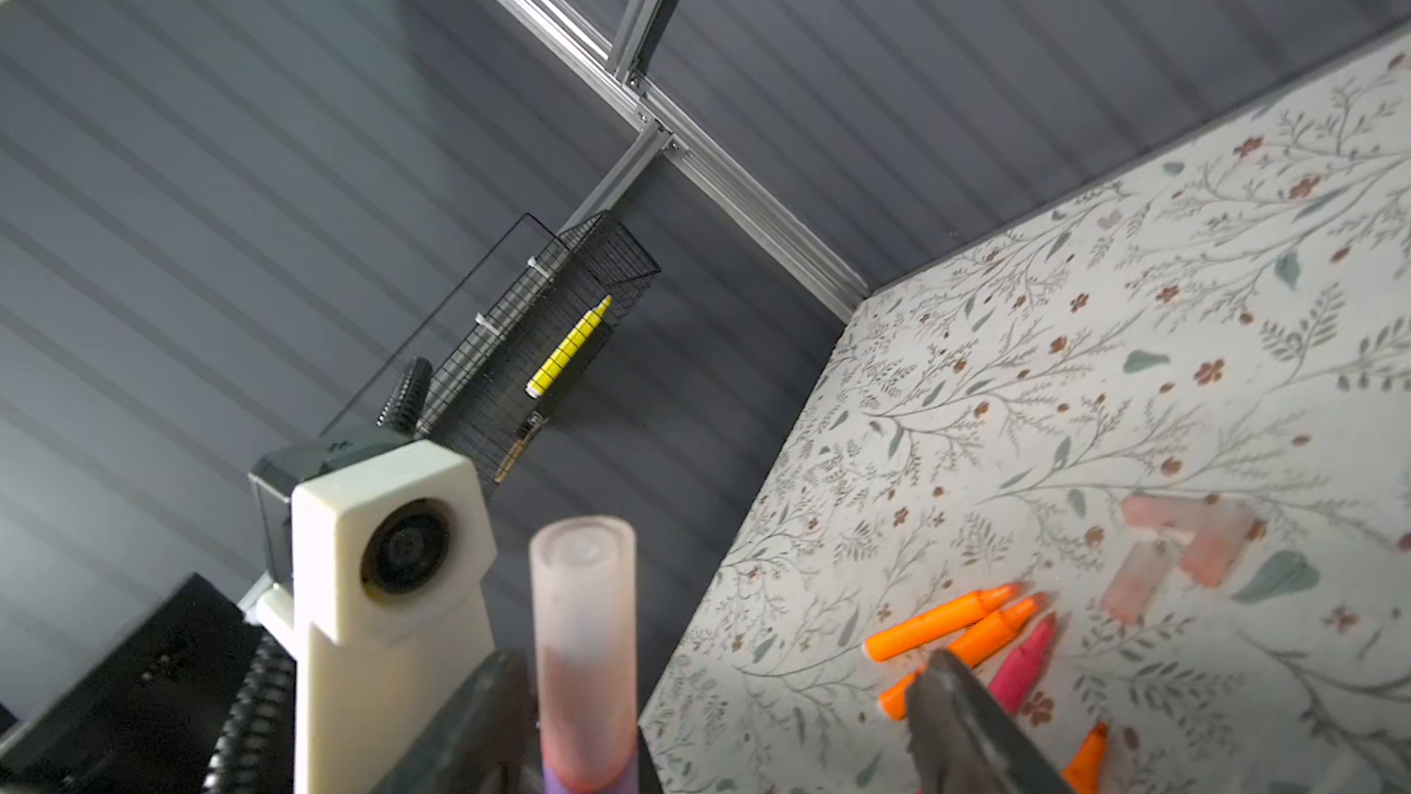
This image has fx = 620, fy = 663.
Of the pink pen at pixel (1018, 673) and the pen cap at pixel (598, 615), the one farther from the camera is the pink pen.
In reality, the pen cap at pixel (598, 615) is 14 mm wide.
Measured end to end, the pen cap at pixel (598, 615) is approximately 39 mm.
